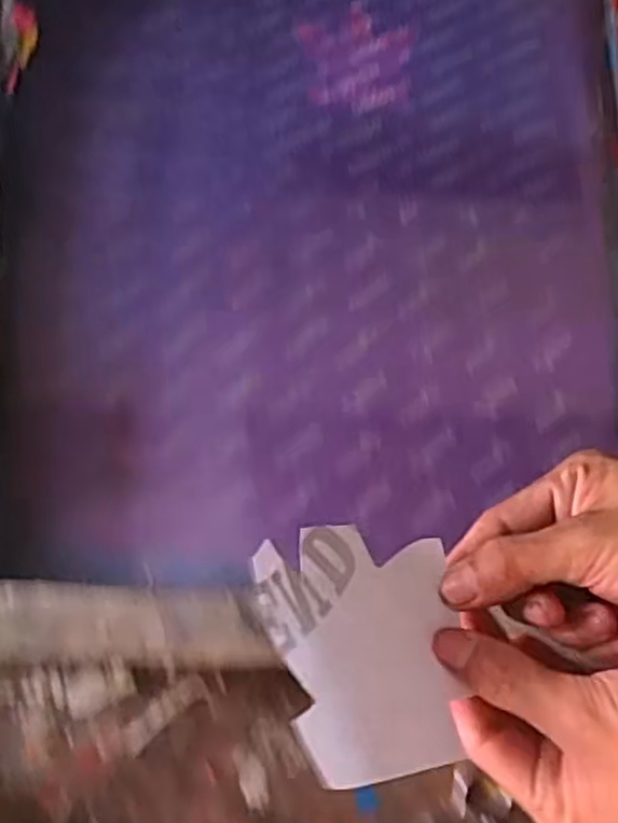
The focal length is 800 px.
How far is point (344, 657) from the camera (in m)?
0.26
